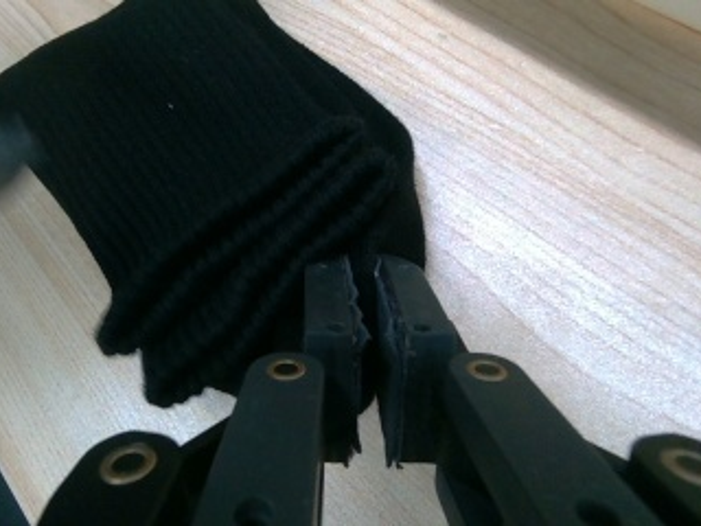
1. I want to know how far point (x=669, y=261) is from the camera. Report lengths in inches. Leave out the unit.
4.4
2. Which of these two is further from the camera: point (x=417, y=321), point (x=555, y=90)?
point (x=555, y=90)
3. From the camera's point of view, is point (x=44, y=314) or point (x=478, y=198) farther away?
point (x=44, y=314)
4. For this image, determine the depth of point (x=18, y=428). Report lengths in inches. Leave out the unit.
5.7
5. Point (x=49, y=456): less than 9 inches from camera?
yep
